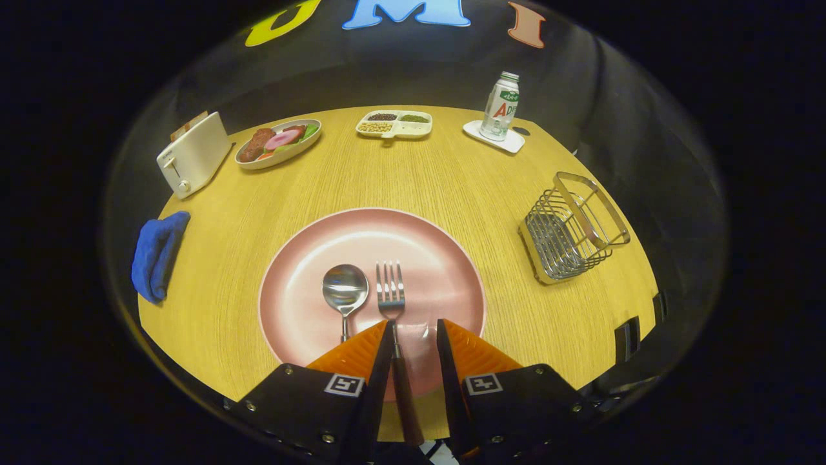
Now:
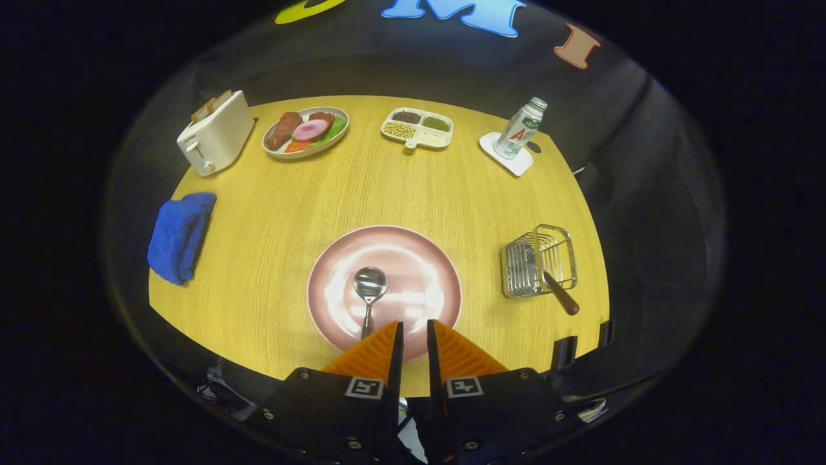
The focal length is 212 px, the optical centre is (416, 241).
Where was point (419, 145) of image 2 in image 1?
[398, 136]
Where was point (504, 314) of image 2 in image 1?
[547, 308]
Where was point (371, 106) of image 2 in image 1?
[345, 115]
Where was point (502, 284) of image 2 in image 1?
[533, 268]
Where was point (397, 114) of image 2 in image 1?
[372, 116]
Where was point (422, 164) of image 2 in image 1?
[403, 153]
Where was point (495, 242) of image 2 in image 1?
[509, 220]
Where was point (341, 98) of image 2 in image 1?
[314, 114]
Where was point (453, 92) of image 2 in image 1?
[425, 91]
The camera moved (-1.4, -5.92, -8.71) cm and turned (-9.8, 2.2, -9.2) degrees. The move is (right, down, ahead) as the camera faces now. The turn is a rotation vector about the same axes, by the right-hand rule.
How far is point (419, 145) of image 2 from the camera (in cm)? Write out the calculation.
In image 1: (398, 136)
Lens distortion: too large to triangulate
Depth ≈ 41.0 cm
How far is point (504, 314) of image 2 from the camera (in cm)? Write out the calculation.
In image 1: (547, 308)
Lens distortion: too large to triangulate
Depth ≈ 29.2 cm
